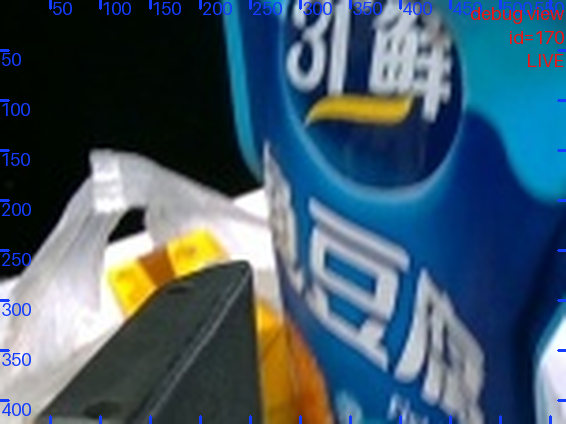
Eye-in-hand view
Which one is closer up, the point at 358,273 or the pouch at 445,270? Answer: The pouch at 445,270
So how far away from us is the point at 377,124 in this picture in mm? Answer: Around 198 millimeters
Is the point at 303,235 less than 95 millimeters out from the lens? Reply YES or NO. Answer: NO
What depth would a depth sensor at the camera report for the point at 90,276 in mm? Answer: Around 342 millimeters
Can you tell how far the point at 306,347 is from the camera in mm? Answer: Around 256 millimeters
